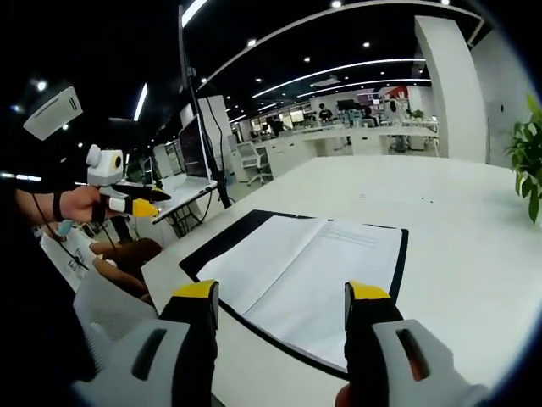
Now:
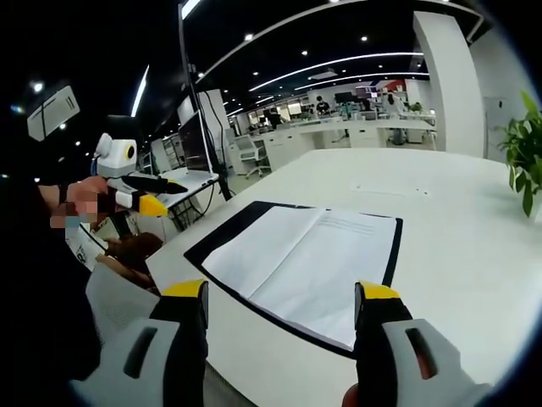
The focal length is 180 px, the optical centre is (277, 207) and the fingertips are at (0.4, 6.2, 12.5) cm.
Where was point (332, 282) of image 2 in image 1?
[334, 299]
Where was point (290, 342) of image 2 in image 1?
[287, 364]
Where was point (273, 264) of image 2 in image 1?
[270, 278]
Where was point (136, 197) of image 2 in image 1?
[129, 204]
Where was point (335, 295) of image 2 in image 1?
[336, 313]
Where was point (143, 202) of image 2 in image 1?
[136, 208]
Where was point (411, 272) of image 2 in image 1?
[417, 283]
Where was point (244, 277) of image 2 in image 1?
[239, 292]
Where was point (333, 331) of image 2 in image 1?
[333, 353]
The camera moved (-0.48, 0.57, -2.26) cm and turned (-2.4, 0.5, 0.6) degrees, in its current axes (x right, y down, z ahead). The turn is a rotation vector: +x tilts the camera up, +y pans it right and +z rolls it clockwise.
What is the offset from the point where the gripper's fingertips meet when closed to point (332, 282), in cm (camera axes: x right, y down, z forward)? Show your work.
Same point in image 1: (334, 299)
Lens distortion: too large to triangulate
Depth ≈ 25.8 cm
Right of the camera ≈ 8.6 cm
Down from the camera ≈ 11.9 cm
From the fingertips = (right, down, depth) - fingertips = (8.6, 11.9, 25.8) - (0.4, 6.2, 12.5) = (8.2, 5.7, 13.3) cm
Between the fingers? no
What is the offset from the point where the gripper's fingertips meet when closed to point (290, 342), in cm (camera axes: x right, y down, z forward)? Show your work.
Same point in image 1: (287, 364)
Lens distortion: too large to triangulate
Depth ≈ 19.5 cm
Right of the camera ≈ 1.7 cm
Down from the camera ≈ 18.4 cm
From the fingertips = (right, down, depth) - fingertips = (1.7, 18.4, 19.5) - (0.4, 6.2, 12.5) = (1.3, 12.2, 7.0) cm
Between the fingers? no
